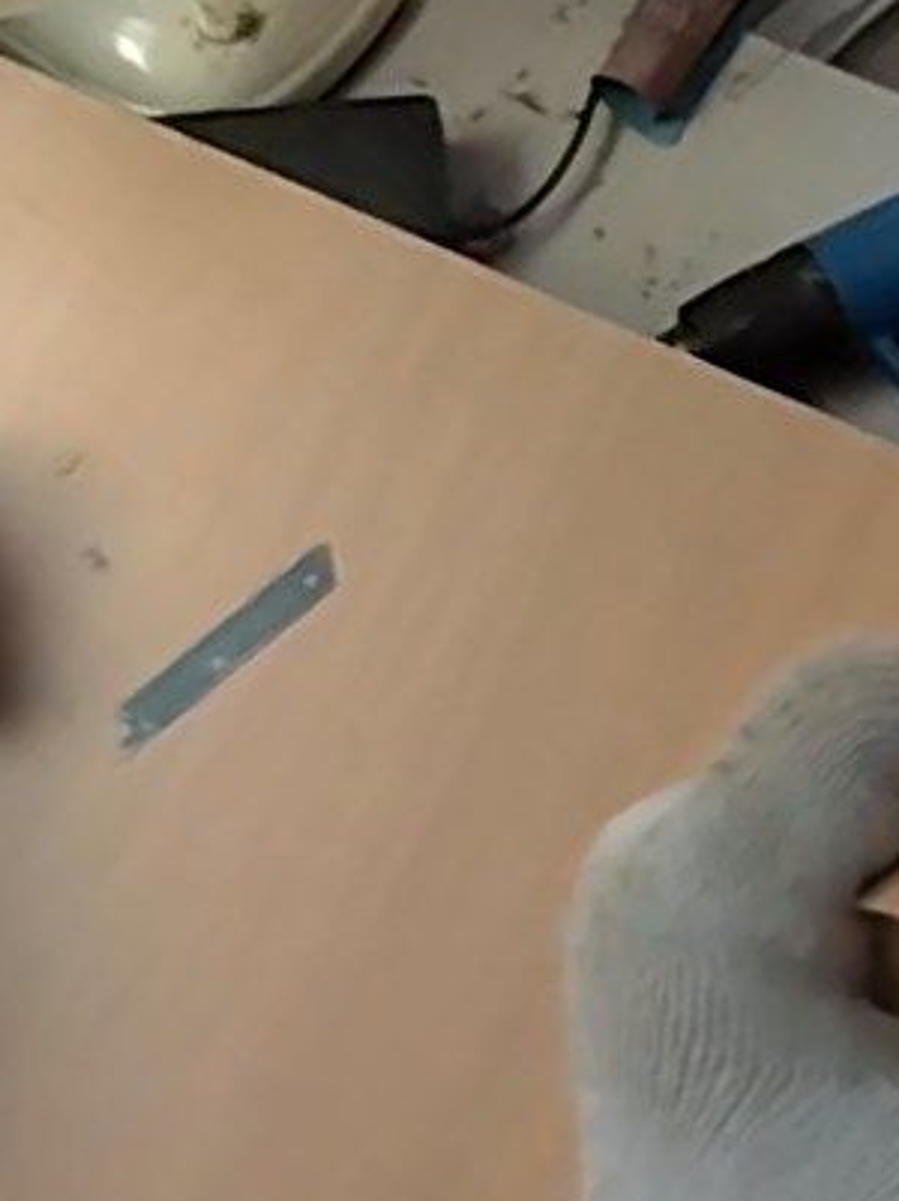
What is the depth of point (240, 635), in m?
0.646
